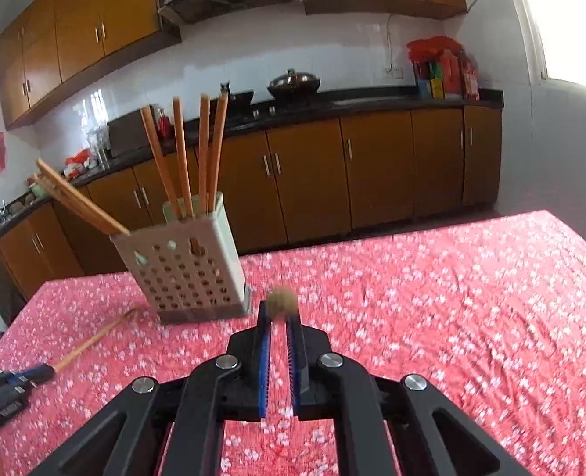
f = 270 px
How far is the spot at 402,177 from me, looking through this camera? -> The camera is 143.7 centimeters from the spot at 402,177.
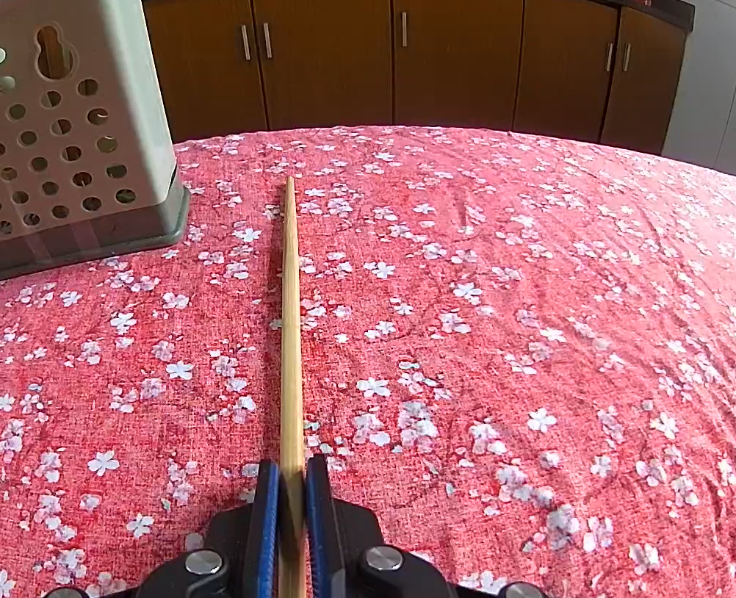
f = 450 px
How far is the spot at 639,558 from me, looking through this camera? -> The camera is 10.5 centimeters from the spot at 639,558.
